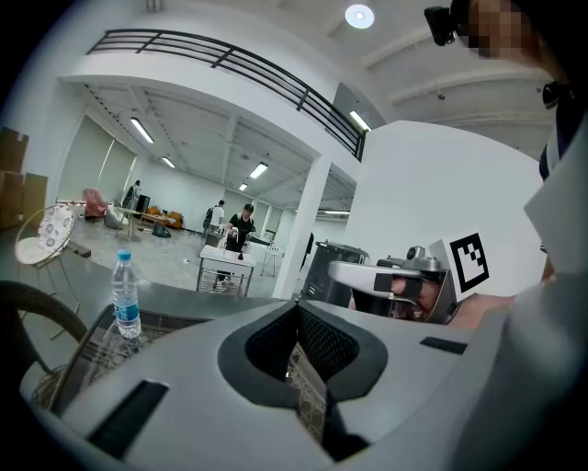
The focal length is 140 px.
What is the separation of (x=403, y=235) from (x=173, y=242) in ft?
16.699

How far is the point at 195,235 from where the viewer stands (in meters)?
4.547

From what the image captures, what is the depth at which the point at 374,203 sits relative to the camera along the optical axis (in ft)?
6.526

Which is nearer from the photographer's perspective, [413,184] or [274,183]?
[413,184]

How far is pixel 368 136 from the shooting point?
2.298 m

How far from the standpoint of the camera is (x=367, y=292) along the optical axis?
0.425 ft

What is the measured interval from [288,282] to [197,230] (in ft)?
16.234

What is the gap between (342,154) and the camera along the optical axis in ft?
6.739

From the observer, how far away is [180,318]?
0.308 metres

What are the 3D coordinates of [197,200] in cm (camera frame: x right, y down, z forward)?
(-385.4, -134.5, 474.2)

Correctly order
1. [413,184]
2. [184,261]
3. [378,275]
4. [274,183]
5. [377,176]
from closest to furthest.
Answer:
[378,275], [413,184], [377,176], [184,261], [274,183]

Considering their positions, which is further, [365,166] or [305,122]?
[365,166]

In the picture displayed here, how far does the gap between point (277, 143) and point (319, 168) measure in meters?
1.036

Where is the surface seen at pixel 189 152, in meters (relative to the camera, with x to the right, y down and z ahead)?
(-3.105, -2.424, 3.169)

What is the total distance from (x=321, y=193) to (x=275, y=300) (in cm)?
164.9

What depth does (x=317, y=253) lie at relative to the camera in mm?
1684

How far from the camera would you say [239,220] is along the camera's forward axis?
217.7 cm
